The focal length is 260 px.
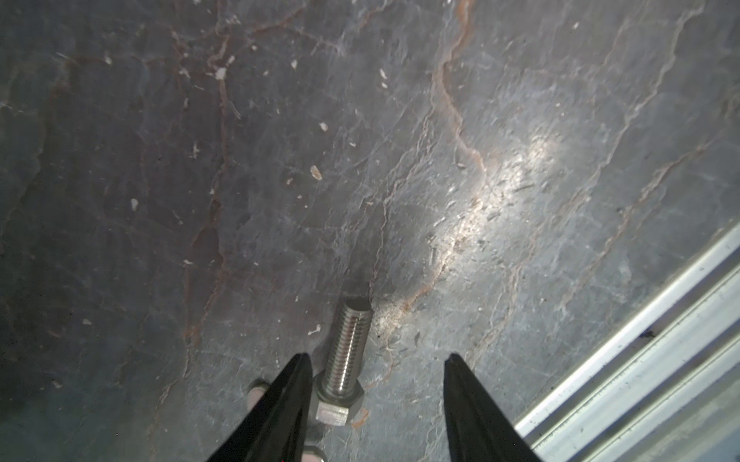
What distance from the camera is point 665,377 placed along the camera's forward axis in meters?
0.13

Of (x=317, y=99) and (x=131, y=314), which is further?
(x=131, y=314)

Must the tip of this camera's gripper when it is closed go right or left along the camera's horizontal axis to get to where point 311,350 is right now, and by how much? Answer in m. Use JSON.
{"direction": "left", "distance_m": 0.033}

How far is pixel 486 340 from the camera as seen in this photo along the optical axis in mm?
131

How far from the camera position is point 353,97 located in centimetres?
11.0

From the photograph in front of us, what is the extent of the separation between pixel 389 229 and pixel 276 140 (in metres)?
0.06

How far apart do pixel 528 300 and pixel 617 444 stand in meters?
0.10

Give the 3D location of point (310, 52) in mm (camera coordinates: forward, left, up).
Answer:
(106, 27, 66)

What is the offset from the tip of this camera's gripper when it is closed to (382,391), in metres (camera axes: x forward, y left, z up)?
(0.046, -0.005, -0.035)

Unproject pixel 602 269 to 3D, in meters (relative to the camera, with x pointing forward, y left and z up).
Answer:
(0.122, -0.107, -0.021)

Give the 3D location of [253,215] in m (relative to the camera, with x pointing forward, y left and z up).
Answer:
(0.122, 0.058, 0.003)

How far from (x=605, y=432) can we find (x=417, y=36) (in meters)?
0.21

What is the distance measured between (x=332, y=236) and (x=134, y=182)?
0.313 feet

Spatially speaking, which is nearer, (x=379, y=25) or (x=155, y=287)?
(x=379, y=25)

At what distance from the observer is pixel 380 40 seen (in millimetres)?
105

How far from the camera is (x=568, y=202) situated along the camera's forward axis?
116 mm

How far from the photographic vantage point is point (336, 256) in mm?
125

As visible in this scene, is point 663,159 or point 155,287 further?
point 155,287

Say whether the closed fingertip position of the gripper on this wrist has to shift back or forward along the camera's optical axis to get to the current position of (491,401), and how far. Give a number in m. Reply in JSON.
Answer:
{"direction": "back", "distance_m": 0.025}

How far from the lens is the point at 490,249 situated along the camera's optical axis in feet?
0.40

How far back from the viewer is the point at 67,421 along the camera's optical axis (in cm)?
15.2

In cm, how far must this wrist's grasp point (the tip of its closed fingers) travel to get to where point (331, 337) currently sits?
4.6

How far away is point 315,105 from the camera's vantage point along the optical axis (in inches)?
4.36

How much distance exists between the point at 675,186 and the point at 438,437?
0.534ft
